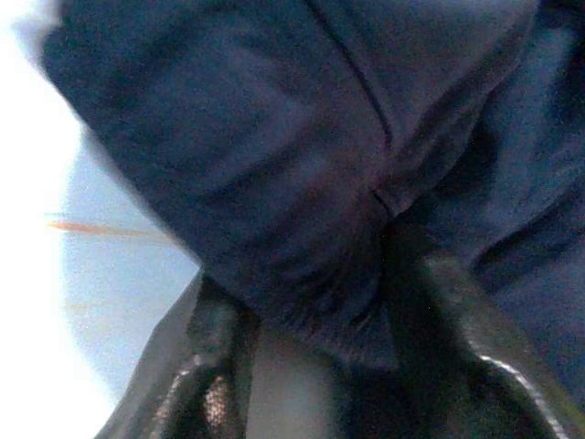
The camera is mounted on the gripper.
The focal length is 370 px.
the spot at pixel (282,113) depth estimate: 0.063 meters
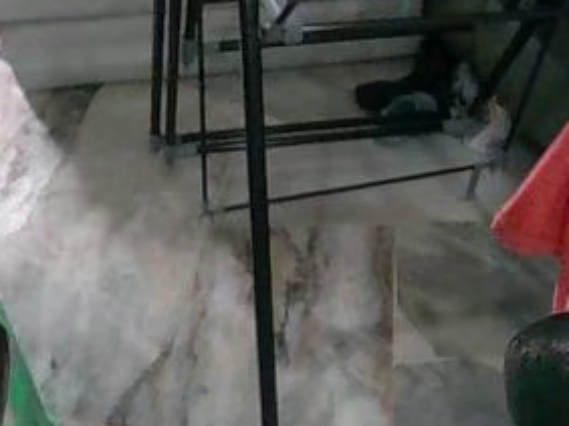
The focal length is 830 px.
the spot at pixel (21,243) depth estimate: 1.227 meters
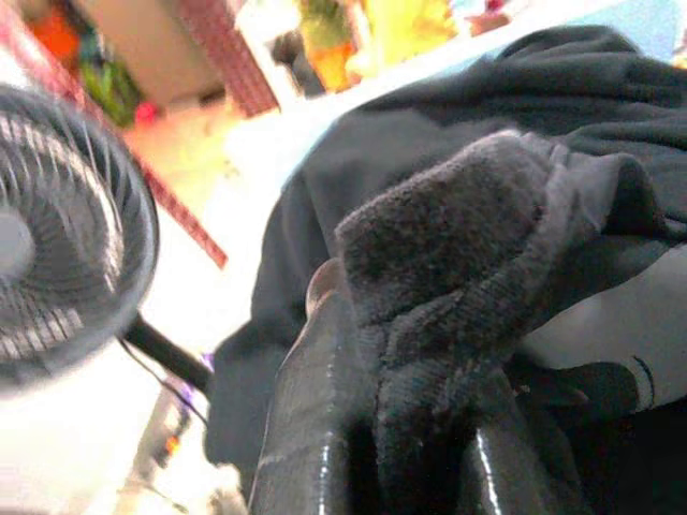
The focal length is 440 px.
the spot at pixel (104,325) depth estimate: 0.408 meters
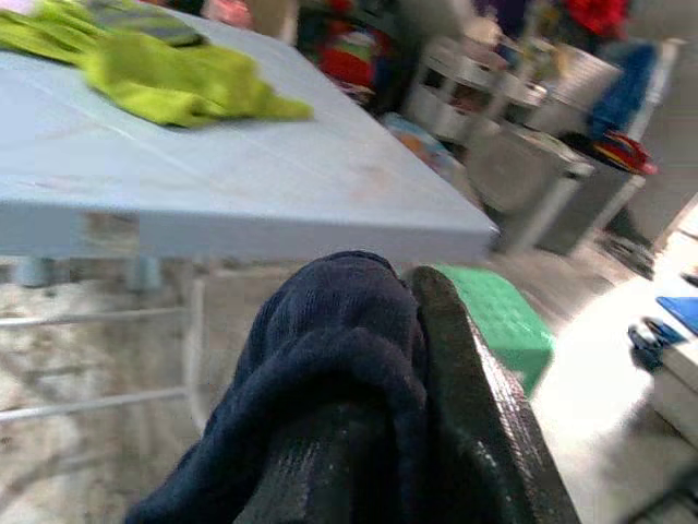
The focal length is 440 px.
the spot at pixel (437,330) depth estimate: 0.073 meters
